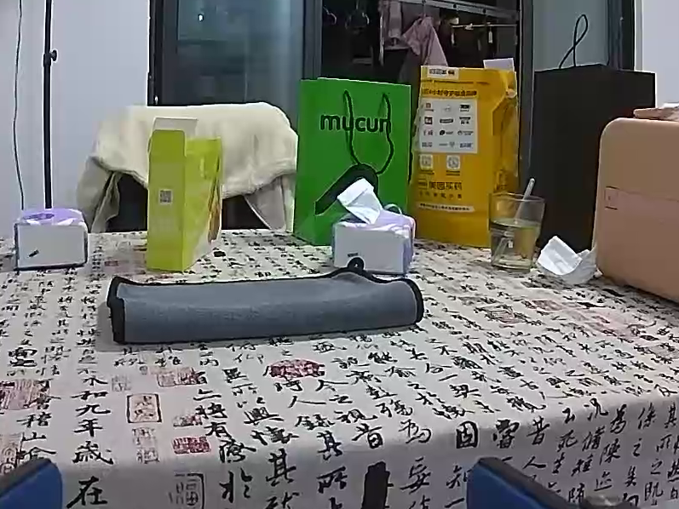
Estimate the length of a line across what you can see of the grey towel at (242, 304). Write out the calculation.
Real size ≈ 29.8 cm
Opposite edges: (109, 314), (420, 291)
Apparent size = √((420 - 109)² + (314 - 291)²) = 312 px
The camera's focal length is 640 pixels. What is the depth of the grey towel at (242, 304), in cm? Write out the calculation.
Distance from the camera = focal length · real size / apparent size = 640 · 29.8 / 312 = 61.1 cm
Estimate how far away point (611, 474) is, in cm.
45.1
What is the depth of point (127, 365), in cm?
50.4
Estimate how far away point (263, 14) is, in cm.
242.6
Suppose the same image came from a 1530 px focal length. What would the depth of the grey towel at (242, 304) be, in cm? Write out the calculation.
Distance from the camera = focal length · real size / apparent size = 1530 · 29.8 / 312 = 146.1 cm
